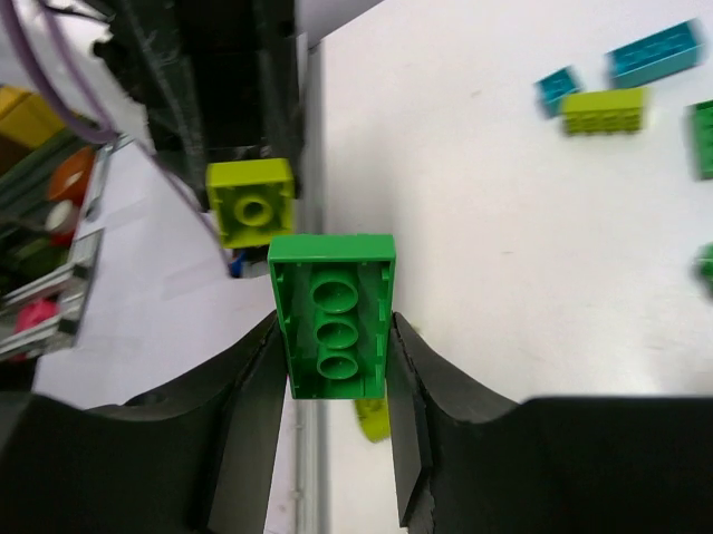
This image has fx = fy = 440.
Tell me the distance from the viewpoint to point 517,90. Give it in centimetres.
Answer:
45.9 cm
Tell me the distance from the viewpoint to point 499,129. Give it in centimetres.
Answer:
45.3 cm
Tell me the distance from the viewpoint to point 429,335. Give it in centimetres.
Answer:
41.2 cm
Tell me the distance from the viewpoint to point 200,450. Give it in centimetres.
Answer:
6.2 cm
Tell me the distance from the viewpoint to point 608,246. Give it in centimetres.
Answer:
35.5 cm
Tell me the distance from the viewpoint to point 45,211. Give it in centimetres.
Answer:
349.3 cm
